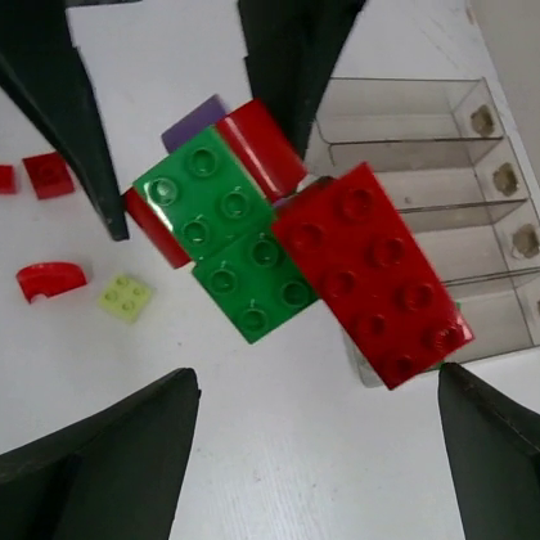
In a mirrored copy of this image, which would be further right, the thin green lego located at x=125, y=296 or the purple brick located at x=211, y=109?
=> the thin green lego
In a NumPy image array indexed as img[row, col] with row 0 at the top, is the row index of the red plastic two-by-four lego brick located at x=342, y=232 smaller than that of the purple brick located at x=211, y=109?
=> no
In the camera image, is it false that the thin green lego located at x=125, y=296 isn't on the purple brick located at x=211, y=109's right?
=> no
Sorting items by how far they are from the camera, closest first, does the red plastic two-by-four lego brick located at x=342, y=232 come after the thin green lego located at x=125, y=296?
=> no
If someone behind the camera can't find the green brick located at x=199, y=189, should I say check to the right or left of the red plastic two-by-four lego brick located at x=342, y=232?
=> left
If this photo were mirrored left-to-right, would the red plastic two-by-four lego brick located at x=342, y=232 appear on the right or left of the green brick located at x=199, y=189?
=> left
